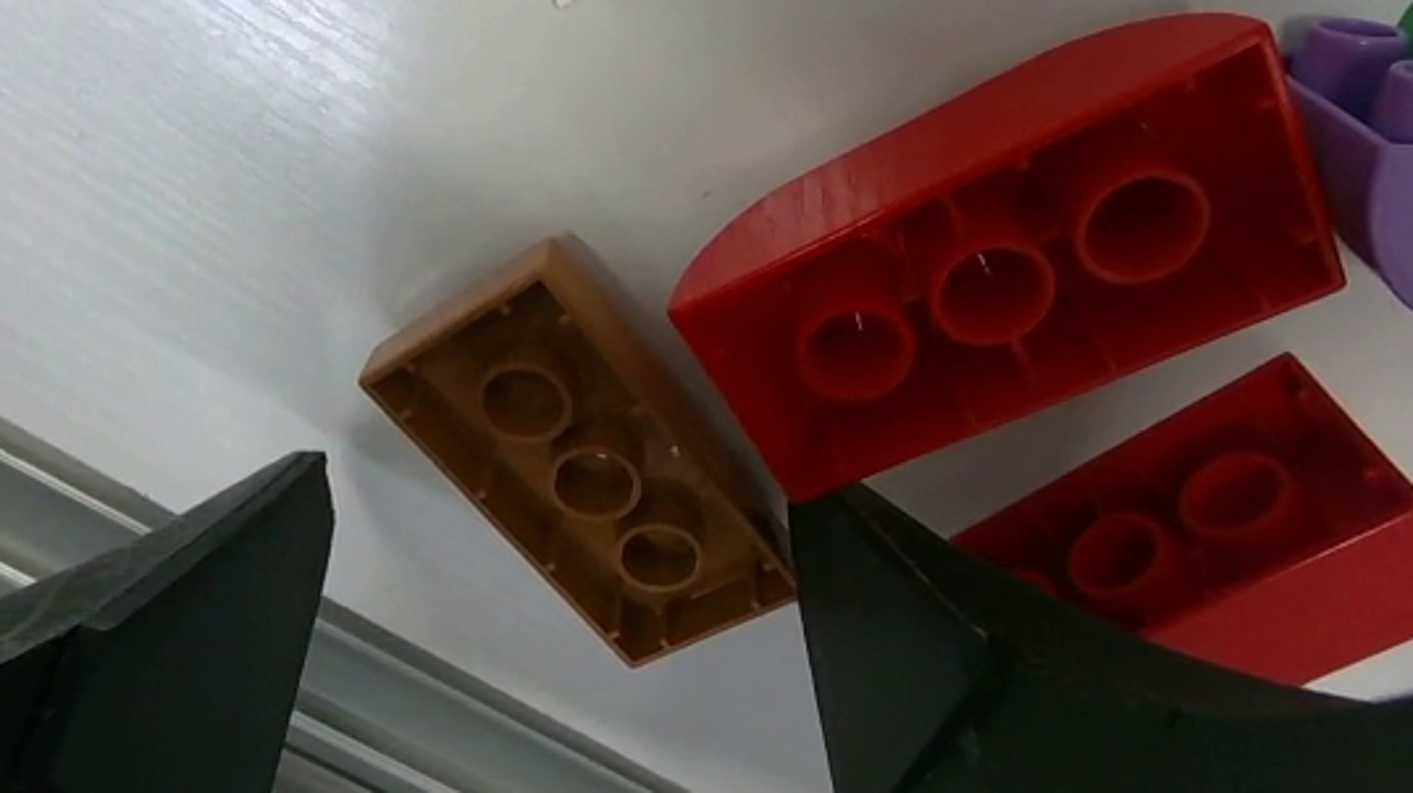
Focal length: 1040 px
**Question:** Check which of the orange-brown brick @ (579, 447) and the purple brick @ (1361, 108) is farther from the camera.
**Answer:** the orange-brown brick

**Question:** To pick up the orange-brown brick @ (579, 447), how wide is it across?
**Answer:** around 3.3cm

